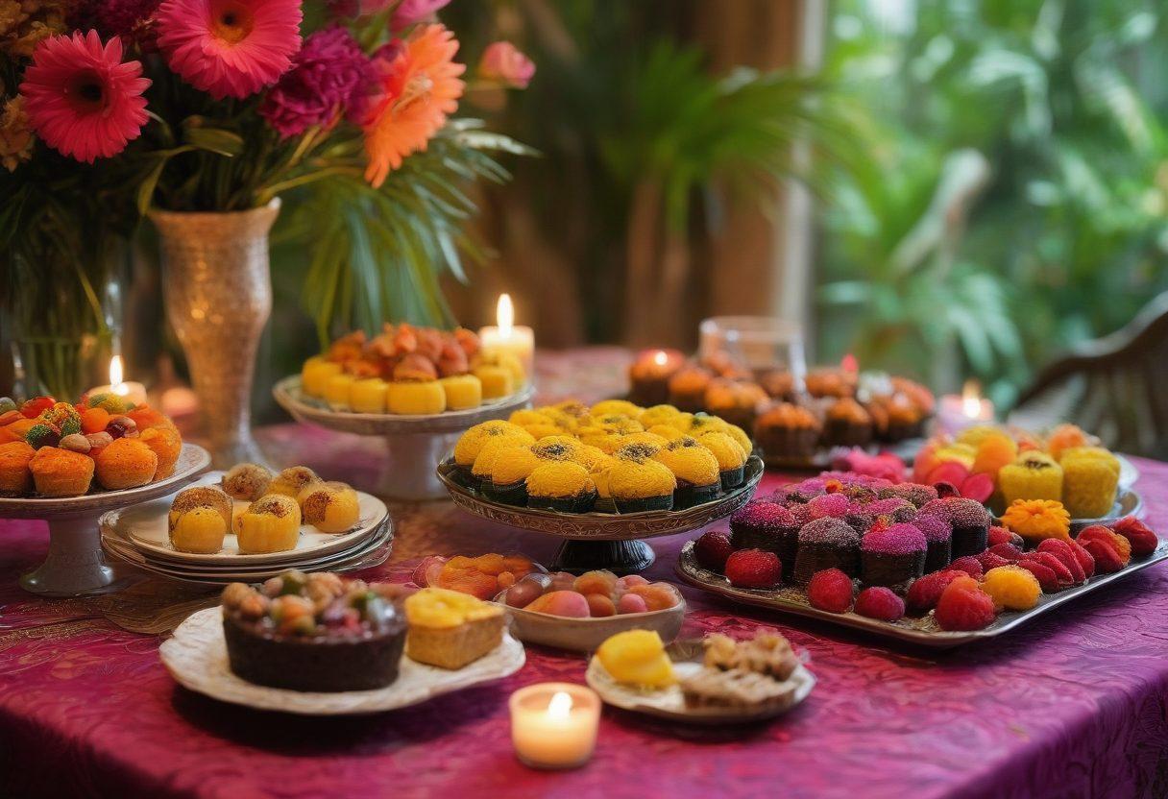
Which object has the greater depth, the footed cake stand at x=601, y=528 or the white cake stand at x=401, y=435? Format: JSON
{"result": "white cake stand"}
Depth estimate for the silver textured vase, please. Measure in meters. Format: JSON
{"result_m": 1.70}
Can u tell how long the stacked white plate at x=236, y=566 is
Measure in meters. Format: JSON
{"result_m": 0.21}
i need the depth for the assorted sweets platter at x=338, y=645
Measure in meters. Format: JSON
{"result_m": 1.21}
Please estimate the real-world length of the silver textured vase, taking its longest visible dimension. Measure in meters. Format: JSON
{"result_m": 0.22}
